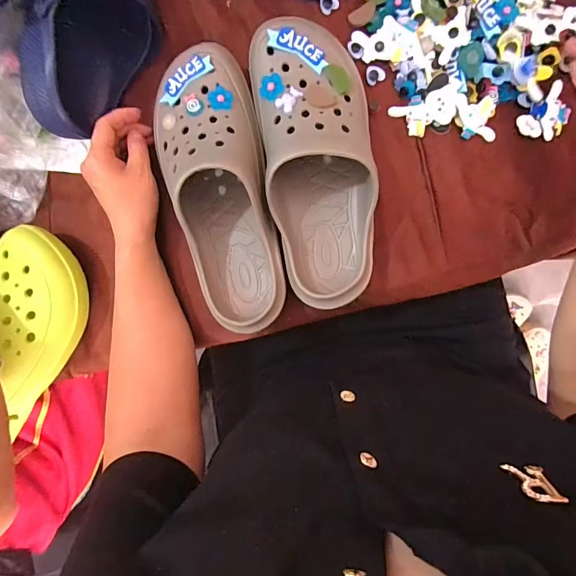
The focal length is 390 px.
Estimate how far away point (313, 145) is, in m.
0.351
